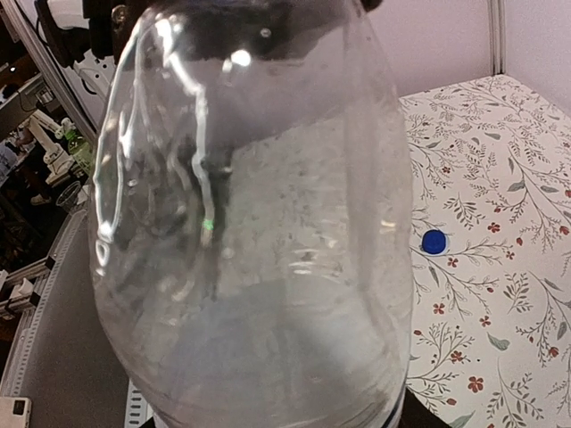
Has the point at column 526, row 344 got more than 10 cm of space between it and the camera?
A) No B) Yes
B
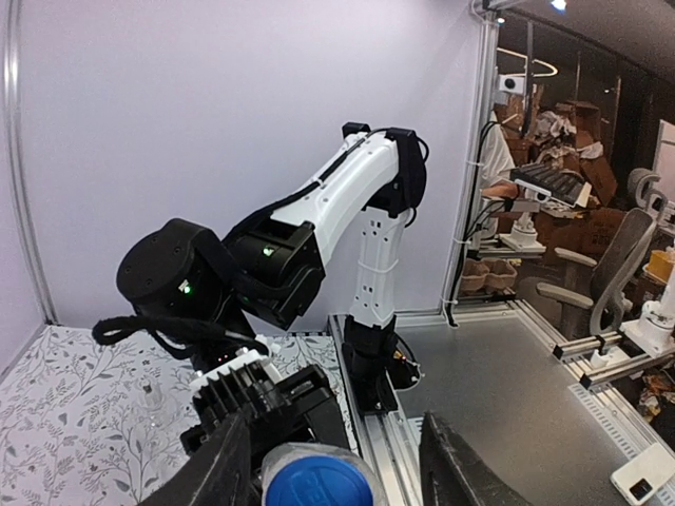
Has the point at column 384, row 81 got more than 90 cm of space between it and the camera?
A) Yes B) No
B
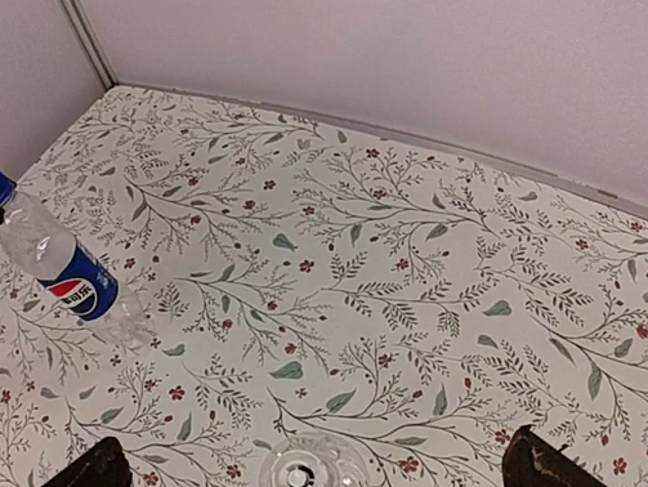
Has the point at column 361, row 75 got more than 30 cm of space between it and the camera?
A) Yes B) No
A
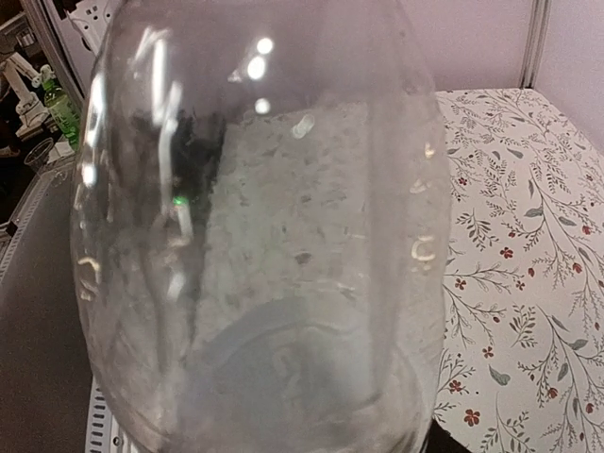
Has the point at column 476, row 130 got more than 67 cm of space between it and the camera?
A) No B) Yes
A
